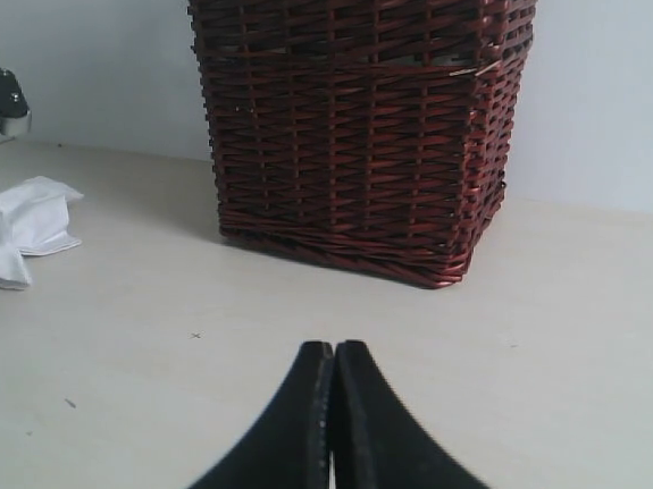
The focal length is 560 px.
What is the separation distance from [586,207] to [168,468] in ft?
1.731

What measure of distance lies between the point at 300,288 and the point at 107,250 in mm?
228

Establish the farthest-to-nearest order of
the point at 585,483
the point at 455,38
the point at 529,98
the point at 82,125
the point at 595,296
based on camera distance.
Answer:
1. the point at 82,125
2. the point at 529,98
3. the point at 595,296
4. the point at 455,38
5. the point at 585,483

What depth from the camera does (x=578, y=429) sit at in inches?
14.67

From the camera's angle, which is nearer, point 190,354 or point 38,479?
point 38,479

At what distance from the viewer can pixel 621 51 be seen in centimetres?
55.5

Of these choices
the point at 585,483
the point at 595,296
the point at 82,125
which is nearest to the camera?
the point at 585,483

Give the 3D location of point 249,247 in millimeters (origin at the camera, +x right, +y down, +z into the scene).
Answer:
(-83, 4, 599)

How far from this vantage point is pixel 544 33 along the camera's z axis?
57.5 centimetres

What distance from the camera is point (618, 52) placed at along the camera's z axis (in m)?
0.557

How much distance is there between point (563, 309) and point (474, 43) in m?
0.240

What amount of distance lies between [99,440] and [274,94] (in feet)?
0.978

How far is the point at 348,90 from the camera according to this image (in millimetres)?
452

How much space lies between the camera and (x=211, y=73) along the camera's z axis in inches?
19.52

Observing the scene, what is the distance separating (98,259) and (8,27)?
0.533 m

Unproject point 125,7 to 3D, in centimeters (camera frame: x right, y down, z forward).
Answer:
(-27.8, -32.9, 77.4)

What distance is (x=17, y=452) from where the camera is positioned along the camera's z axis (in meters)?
0.369

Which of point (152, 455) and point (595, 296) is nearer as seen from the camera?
point (152, 455)

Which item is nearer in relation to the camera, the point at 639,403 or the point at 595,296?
the point at 639,403

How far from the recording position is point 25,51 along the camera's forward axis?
2.932 ft

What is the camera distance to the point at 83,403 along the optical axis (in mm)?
406

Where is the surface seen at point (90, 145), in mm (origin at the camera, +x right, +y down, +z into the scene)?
(-392, -164, 934)

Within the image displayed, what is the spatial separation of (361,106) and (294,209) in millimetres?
135
